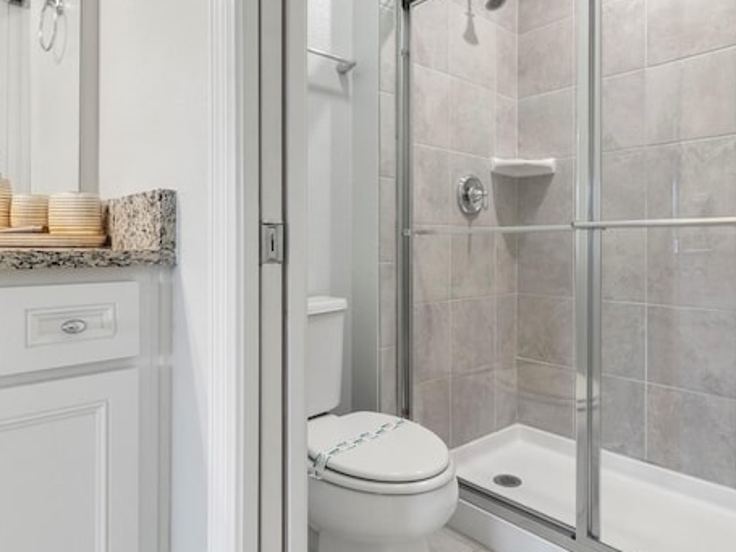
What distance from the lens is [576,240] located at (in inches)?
59.9

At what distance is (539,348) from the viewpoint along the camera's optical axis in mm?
2311

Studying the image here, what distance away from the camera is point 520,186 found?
7.48ft

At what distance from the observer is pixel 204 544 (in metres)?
0.89

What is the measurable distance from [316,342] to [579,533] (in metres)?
0.94

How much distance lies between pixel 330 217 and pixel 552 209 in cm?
94

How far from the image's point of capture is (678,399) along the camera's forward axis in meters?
1.93

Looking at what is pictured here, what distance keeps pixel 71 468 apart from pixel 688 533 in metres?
1.80

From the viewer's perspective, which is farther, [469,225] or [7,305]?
[469,225]

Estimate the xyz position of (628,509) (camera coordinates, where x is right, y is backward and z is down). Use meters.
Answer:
(0.93, -1.84, 0.83)

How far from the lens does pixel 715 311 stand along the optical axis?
72.3 inches

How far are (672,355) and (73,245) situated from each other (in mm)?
1958

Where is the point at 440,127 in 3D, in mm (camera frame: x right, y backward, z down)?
(287, -2063, -576)

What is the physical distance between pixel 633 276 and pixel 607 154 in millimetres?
484

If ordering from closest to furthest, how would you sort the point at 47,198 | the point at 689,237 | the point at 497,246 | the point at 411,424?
the point at 47,198 → the point at 411,424 → the point at 689,237 → the point at 497,246

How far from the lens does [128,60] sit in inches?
47.6

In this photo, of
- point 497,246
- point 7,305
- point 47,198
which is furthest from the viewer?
point 497,246

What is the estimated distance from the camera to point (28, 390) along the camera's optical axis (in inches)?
34.5

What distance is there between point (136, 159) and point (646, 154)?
1.74 m

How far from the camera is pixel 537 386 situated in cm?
232

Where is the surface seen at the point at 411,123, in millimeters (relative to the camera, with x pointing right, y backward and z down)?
(163, -1940, -551)

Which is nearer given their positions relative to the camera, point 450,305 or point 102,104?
point 102,104

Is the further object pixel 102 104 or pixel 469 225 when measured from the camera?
pixel 469 225
